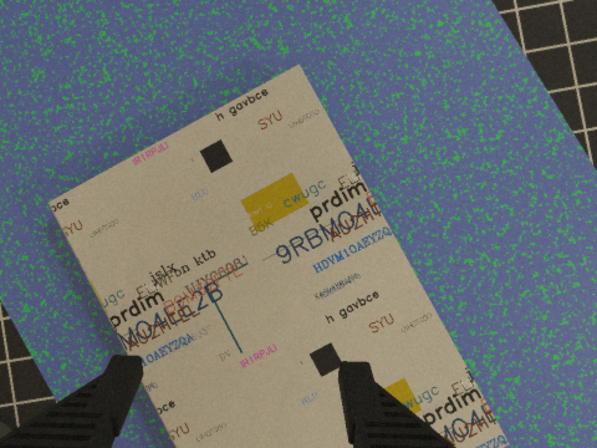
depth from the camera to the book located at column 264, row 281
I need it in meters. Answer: 0.236
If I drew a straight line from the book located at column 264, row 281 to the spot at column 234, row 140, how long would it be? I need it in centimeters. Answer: 7.4
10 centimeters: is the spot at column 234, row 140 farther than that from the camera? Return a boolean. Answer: True
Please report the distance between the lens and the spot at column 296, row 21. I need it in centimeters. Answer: 26.0
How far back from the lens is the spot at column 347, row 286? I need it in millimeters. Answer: 238
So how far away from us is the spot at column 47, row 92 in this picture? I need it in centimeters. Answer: 25.3
